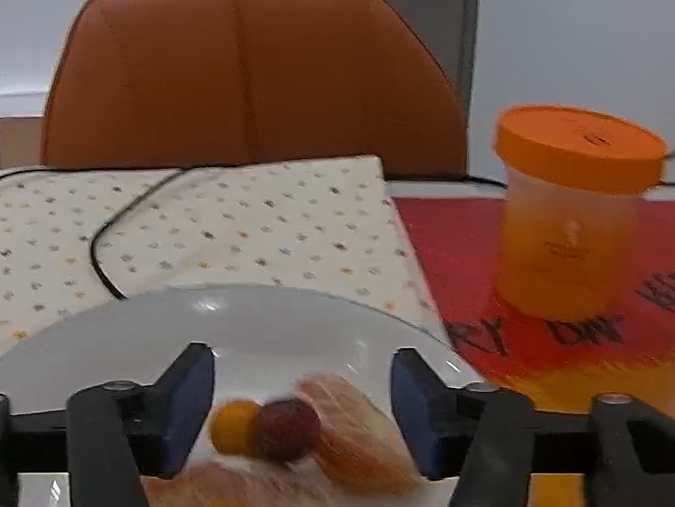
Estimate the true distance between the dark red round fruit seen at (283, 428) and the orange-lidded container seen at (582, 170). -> Just about 18.9 centimeters.
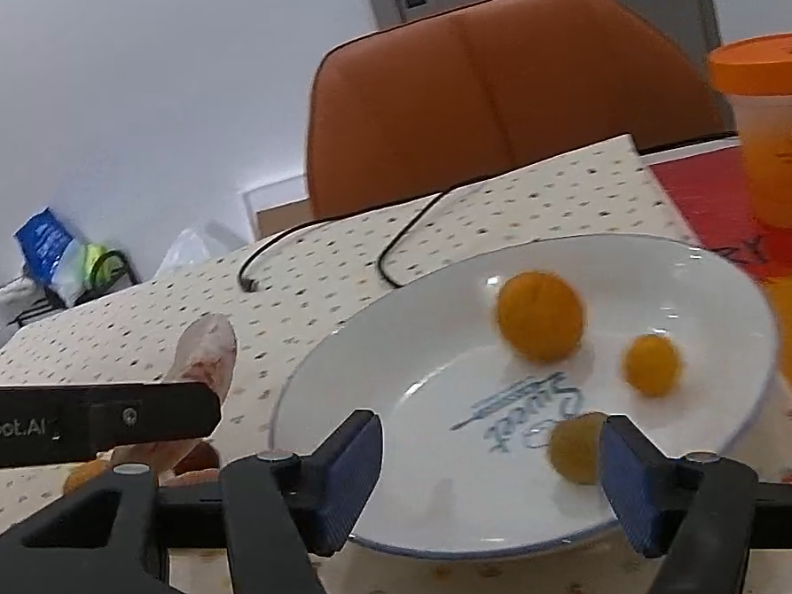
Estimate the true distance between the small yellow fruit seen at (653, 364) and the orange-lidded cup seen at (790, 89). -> Just about 17.8 centimeters.
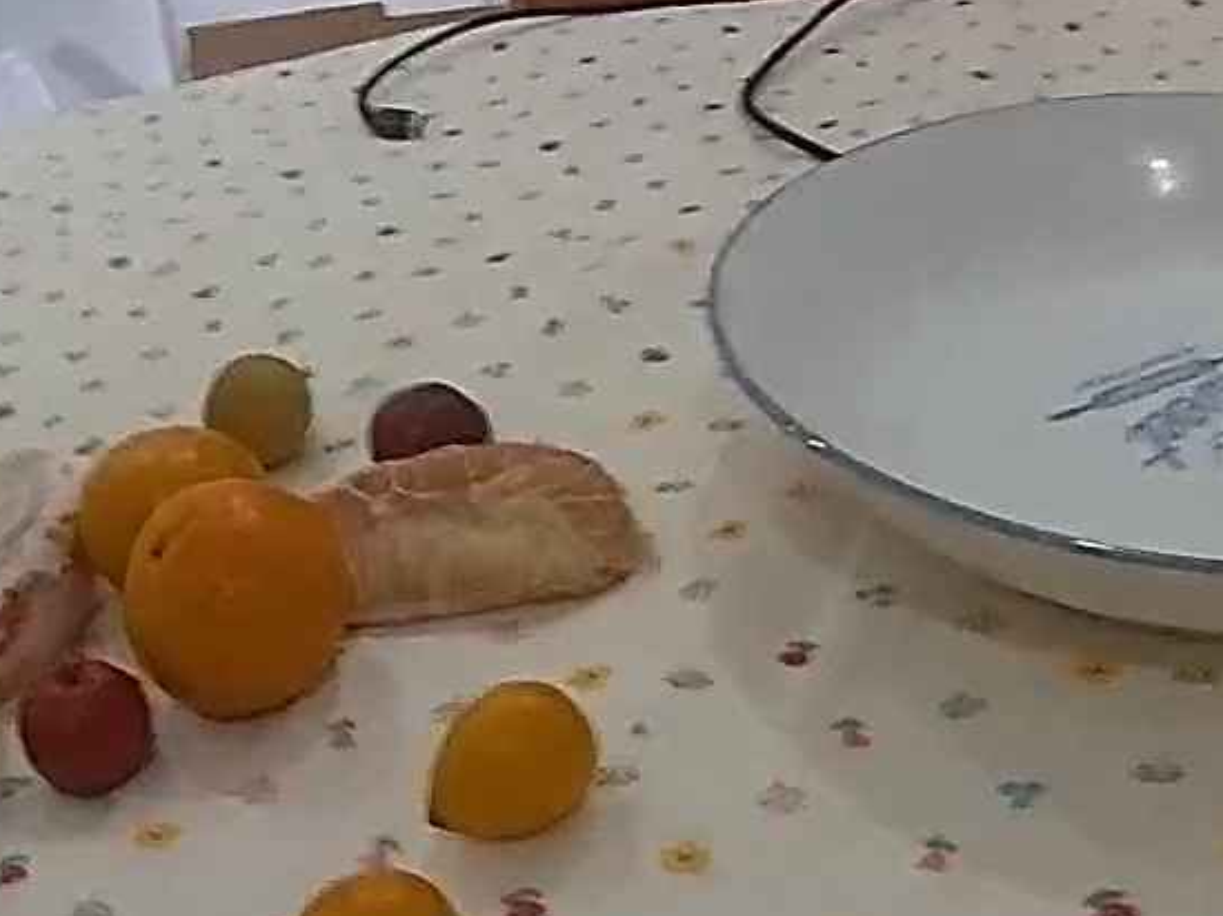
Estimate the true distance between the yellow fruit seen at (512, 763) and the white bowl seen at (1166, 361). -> Just about 18.0 centimeters.
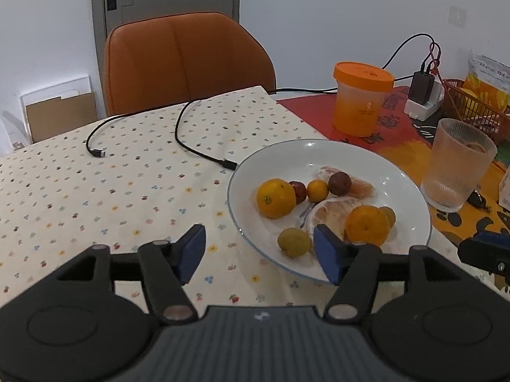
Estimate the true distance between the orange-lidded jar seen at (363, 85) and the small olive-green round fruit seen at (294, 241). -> Just about 26.7 centimeters.
